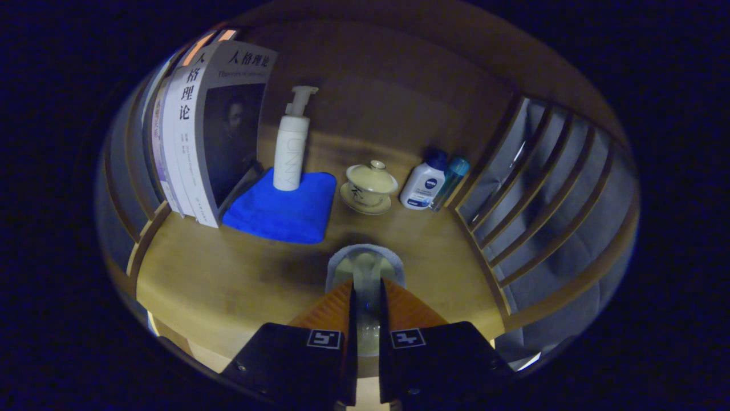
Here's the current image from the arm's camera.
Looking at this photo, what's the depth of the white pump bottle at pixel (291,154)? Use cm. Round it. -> 23 centimeters.
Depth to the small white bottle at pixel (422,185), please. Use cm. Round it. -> 30 centimeters.
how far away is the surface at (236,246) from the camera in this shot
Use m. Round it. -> 0.17 meters.
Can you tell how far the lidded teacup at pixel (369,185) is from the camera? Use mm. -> 249 millimeters.
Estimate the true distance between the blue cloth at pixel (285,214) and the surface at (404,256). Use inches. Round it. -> 7 inches.
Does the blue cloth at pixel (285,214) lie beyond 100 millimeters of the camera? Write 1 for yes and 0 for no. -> 1
